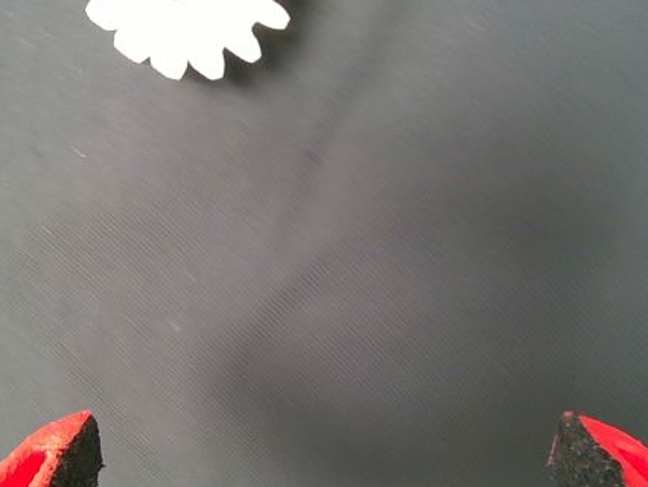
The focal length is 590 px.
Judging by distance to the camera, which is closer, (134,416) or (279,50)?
(279,50)

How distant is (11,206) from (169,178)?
44 millimetres

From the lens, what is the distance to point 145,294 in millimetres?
153

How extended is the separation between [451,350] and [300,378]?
0.040m

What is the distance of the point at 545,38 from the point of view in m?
0.137

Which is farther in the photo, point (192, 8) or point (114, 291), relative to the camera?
point (114, 291)

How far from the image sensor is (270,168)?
0.145 metres

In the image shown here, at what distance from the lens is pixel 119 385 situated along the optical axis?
160mm

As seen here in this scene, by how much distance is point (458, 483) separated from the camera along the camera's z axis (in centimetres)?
16.3

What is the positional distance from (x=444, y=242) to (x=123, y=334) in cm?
8.8

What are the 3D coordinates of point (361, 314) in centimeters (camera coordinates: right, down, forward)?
(0.9, 1.8, 15.3)

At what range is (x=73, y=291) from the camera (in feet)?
0.504

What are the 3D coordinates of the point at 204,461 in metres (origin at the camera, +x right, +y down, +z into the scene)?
(-0.035, 0.064, 0.164)

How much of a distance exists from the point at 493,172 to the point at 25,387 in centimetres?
14.0

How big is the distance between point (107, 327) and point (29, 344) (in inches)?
0.96

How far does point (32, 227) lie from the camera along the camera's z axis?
15.0 cm

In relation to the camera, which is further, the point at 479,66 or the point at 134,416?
the point at 134,416

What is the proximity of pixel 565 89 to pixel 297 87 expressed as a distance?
6.0 cm

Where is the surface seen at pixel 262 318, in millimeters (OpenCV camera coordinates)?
(-16, 20, 154)

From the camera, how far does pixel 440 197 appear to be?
14.5cm

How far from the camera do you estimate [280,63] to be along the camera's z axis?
0.456 feet
